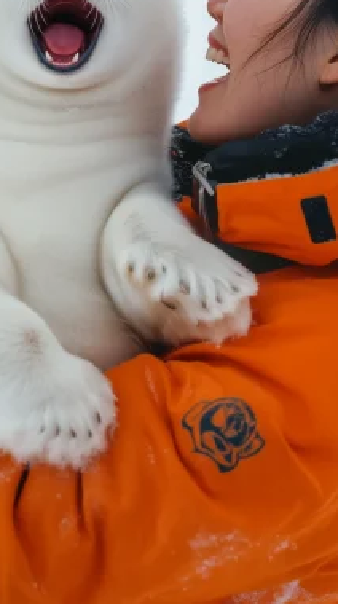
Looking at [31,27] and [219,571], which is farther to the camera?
[31,27]

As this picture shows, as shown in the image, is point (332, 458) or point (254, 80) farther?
point (254, 80)

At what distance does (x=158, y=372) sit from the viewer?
126cm

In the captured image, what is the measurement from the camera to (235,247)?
1553 mm

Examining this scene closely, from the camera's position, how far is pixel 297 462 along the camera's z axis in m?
1.17

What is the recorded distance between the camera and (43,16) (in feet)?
5.21

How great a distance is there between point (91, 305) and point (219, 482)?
16.1 inches

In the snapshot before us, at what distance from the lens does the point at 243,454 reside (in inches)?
45.9

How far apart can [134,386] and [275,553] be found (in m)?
0.26

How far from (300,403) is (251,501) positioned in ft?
0.41

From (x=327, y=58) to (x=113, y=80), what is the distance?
383 millimetres

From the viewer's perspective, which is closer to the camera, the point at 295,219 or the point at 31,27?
the point at 295,219

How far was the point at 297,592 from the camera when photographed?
141cm

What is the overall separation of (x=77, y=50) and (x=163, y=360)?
564 mm

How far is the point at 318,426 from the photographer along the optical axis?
3.90 ft

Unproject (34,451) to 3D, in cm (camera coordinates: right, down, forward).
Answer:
(-16, 18, 121)

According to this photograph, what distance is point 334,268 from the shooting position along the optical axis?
4.53 ft

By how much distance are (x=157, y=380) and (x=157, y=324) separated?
0.17m

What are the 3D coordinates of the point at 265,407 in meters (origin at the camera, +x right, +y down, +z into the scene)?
(0.11, 0.12, 1.18)

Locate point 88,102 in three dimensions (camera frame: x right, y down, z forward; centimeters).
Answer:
(-13, -32, 161)

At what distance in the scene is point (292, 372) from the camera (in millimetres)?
1209
